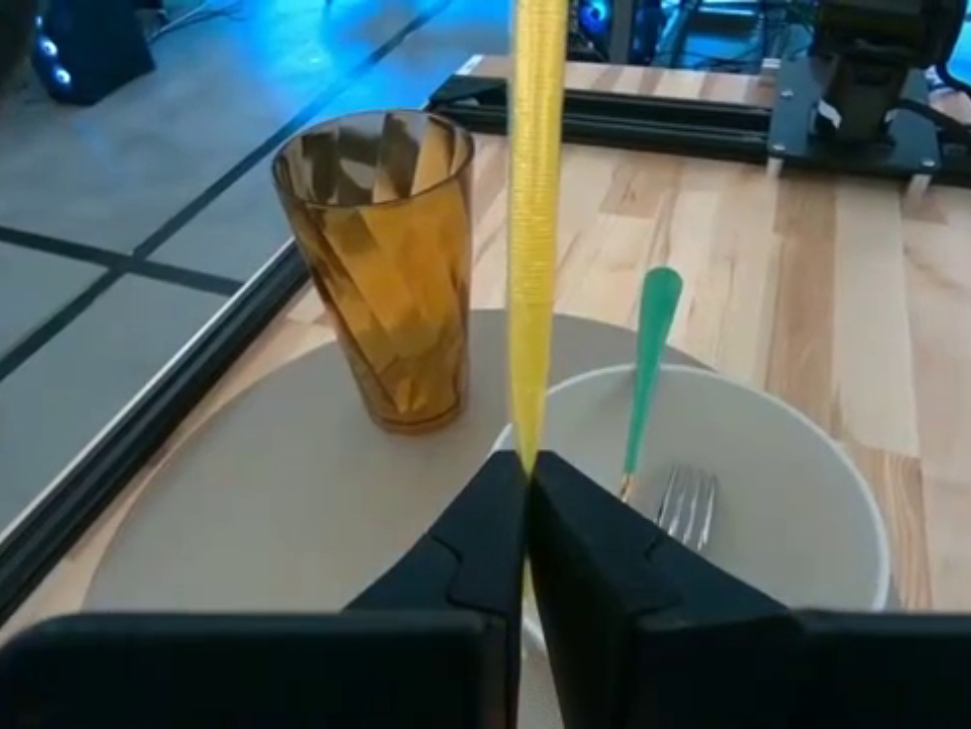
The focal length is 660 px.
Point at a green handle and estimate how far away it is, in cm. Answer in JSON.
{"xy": [662, 284], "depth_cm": 30.0}
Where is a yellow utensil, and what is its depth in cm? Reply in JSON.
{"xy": [533, 306], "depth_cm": 11.0}
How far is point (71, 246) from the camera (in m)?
2.11
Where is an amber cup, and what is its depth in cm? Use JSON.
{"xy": [375, 169], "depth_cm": 33.0}
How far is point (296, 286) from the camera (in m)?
0.49
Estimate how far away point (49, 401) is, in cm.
160.7
